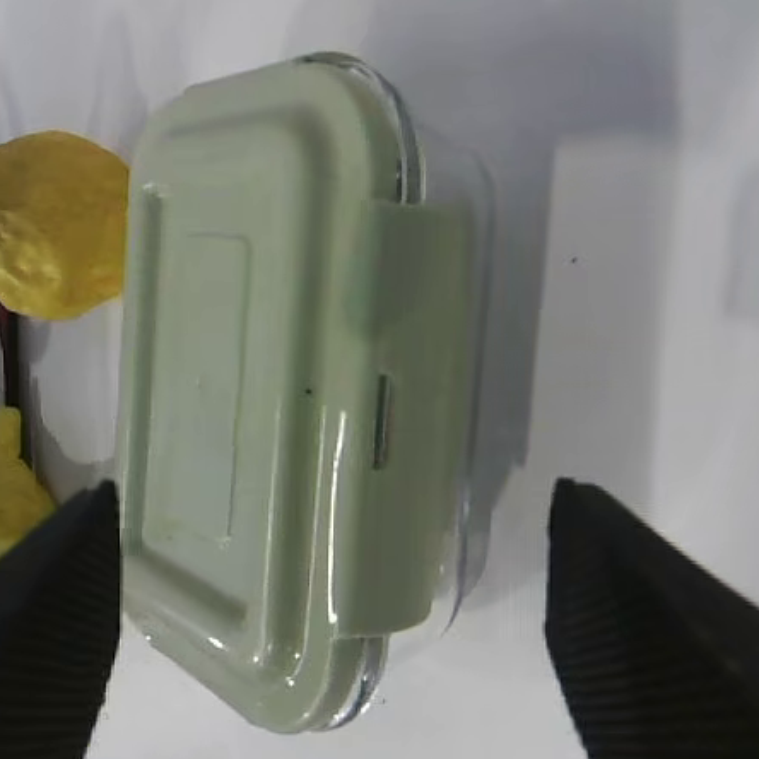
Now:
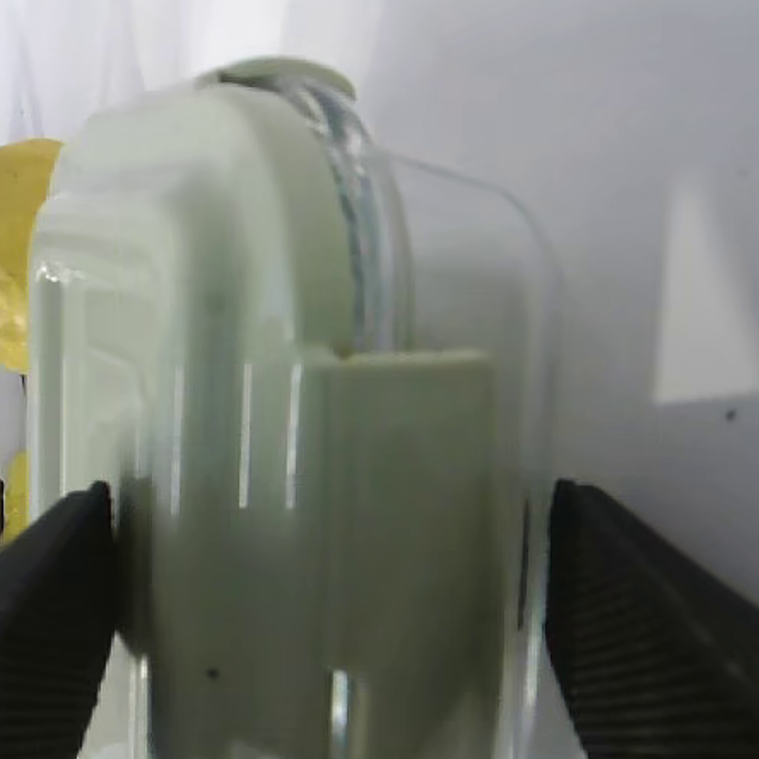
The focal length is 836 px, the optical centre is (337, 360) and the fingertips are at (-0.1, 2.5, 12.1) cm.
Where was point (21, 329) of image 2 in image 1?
[48, 274]
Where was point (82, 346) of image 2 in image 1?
[181, 238]
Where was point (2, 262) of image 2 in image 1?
[36, 220]
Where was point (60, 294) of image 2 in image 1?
[160, 207]
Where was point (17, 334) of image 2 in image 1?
[44, 279]
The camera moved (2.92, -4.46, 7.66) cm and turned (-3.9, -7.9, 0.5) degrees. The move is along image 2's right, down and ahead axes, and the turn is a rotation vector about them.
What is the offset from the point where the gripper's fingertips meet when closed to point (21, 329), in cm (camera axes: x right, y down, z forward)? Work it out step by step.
In image 1: (48, 274)
Lens distortion: small
Corrected for the turn = (48, 274) rotated by (3.9, 7.9, -0.5) degrees = (169, 222)
Shift in x = 169 - 21 = 148 px
Pixels from centre = 169 - 337 = -168 px
Depth = (focal length · move right - pixels from centre · move ahead) / shift = (836 · 2.92 - (-168) · 7.66) / 148 = (2441.12 - (-1286.88)) / 148 = 3728 / 148 = 25.2 cm
Right of the camera = (x - centre x) · depth / focal length = (21 - 337) · 25.2 / 836 = -9.5 cm
Down from the camera = (y - centre y) · depth / focal length = (329 - 360) · 25.2 / 836 = -0.9 cm
Offset = (right, down, depth) - fingertips = (-9.5, -0.9, 25.2) - (-0.1, 2.5, 12.1) = (-9.4, -3.4, 13.1) cm
Between the fingers? no
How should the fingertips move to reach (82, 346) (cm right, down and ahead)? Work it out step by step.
In image 1: (181, 238)
Lens distortion: small
Corrected for the turn = (181, 238) rotated by (3.9, 7.9, -0.5) degrees = (296, 182)
Shift in x = 296 - 82 = 214 px
Pixels from centre = 296 - 337 = -41 px
Depth = (focal length · move right - pixels from centre · move ahead) / shift = (836 · 2.92 - (-41) · 7.66) / 214 = (2441.12 - (-314.06)) / 214 = 2755.18 / 214 = 12.9 cm
Right of the camera = (x - centre x) · depth / focal length = (82 - 337) · 12.9 / 836 = -3.9 cm
Down from the camera = (y - centre y) · depth / focal length = (346 - 360) · 12.9 / 836 = -0.2 cm
Offset = (right, down, depth) - fingertips = (-3.9, -0.2, 12.9) - (-0.1, 2.5, 12.1) = (-3.8, -2.7, 0.8) cm
Between the fingers? no
